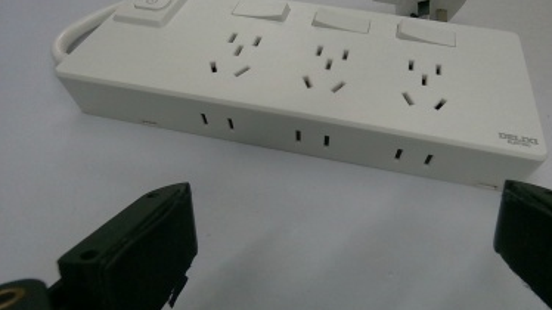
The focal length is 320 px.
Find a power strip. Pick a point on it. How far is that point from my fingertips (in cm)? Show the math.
Where the fingertips would meet: at (338, 195), depth ≈ 11.4 cm
Power strip: at (394, 93), depth ≈ 14.0 cm
Forward = object depth - fingertip depth = 14.0 - 11.4 = 2.6 cm
Right of the fingertips ≈ 2.7 cm
Down from the fingertips ≈ -4.3 cm
Distance = sqrt(forward^2 + right^2 + down^2) = sqrt(2.6^2 + 2.7^2 + (-4.3)^2) = 5.7 cm
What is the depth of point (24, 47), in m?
0.192
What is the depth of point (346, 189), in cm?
14.0
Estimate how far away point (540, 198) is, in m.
0.076
